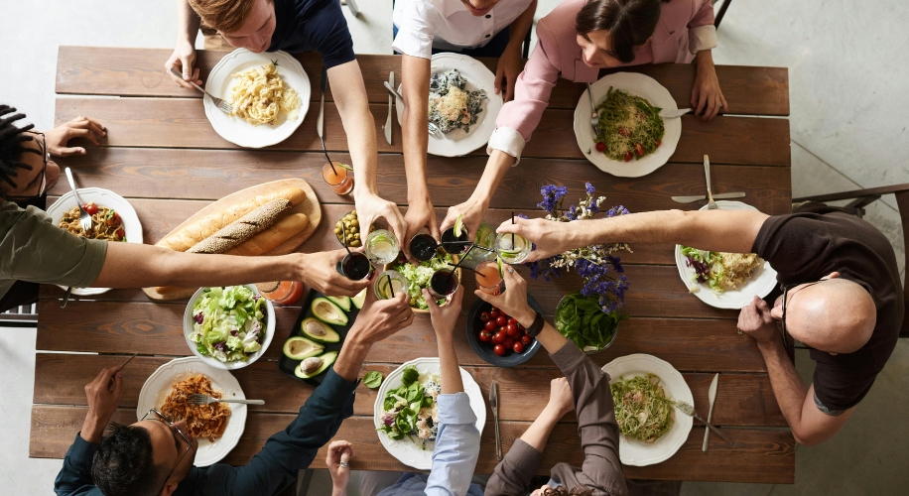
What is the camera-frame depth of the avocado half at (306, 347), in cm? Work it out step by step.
Opposite edges: (288, 338), (321, 353)
True size across the view ≈ 15.5 cm
Apparent size = √((321 − 288)² + (353 − 338)²) = 36 px
Focal length ≈ 540 px
Depth = focal length × true size / apparent size = 540 × 15.5 / 36 = 232.5 cm
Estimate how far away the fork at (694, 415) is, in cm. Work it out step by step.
Opposite edges: (675, 401), (734, 442)
True size across the view ≈ 29.4 cm
Apparent size = √((734 − 675)² + (442 − 401)²) = 72 px
Depth = focal length × true size / apparent size = 540 × 29.4 / 72 = 220.5 cm
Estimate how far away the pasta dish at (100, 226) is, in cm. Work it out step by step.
Opposite edges: (60, 219), (126, 239)
True size across the view ≈ 29.6 cm
Apparent size = √((126 − 60)² + (239 − 219)²) = 69 px
Depth = focal length × true size / apparent size = 540 × 29.6 / 69 = 231.7 cm
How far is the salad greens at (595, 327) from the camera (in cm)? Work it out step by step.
Opposite edges: (557, 304), (614, 339)
True size across the view ≈ 27.6 cm
Apparent size = √((614 − 557)² + (339 − 304)²) = 67 px
Depth = focal length × true size / apparent size = 540 × 27.6 / 67 = 222.4 cm
